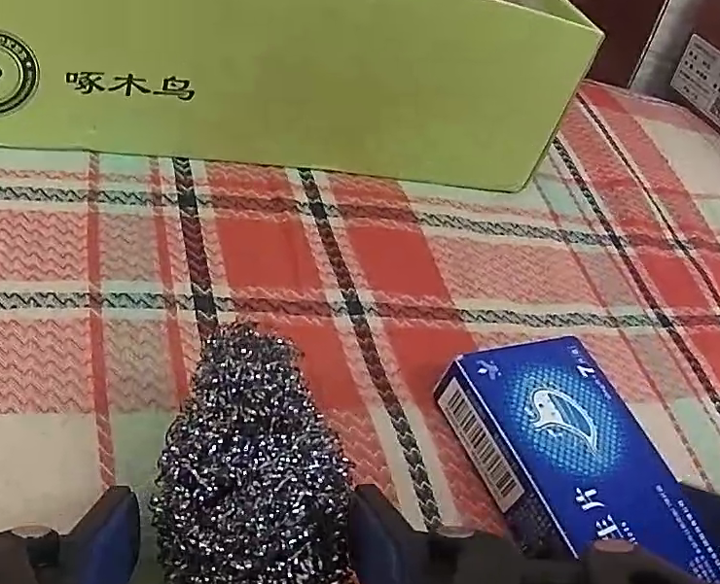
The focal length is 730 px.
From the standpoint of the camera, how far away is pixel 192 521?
0.414ft

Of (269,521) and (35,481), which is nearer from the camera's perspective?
(269,521)

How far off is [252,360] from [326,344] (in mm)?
77

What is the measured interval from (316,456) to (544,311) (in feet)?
0.532

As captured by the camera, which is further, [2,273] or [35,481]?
[2,273]

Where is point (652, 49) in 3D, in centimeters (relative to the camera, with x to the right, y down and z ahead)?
(23.7, -19.1, 51.9)

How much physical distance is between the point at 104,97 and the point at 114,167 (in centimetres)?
2.7

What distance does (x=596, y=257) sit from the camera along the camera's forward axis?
0.317 m

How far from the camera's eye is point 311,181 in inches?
11.13

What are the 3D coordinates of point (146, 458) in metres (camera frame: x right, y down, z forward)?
(-0.053, 0.042, 0.173)

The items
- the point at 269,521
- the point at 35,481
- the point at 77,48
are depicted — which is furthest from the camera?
the point at 77,48

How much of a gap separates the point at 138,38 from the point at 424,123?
0.384 ft

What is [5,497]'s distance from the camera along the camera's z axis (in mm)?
151

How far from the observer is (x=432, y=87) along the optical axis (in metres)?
0.271

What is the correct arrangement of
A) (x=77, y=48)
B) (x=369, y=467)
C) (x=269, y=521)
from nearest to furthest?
1. (x=269, y=521)
2. (x=369, y=467)
3. (x=77, y=48)

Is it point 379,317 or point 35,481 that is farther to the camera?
point 379,317

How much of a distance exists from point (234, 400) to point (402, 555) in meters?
0.049

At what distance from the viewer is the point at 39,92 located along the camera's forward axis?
0.228 metres

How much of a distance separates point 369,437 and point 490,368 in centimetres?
4.2

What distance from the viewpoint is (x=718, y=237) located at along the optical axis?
1.239 feet

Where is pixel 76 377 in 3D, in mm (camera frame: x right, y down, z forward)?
(-76, 23, 182)

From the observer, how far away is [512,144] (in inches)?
11.92

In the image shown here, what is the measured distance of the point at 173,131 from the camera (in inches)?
10.13
